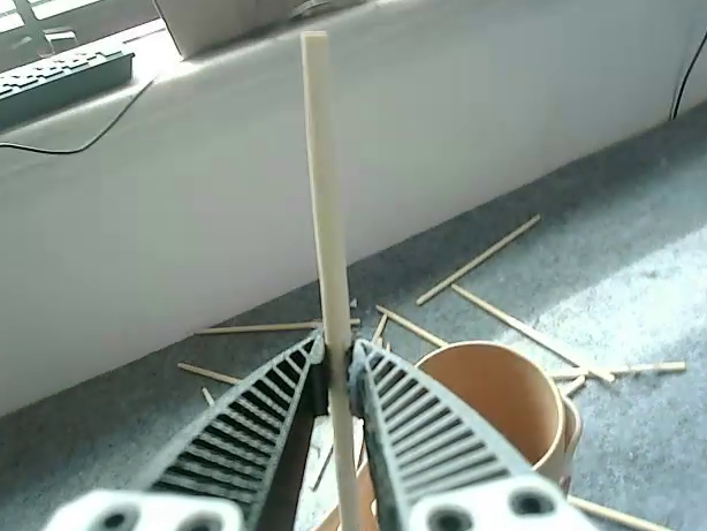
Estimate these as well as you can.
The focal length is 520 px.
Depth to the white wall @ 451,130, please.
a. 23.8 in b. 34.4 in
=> a
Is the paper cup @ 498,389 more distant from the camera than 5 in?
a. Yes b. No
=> a
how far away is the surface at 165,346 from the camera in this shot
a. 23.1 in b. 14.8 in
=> a
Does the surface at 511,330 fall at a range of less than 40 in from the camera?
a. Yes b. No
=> a
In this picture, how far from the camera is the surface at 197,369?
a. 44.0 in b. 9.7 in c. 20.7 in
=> c
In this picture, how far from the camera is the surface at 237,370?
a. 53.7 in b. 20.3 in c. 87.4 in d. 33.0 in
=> b
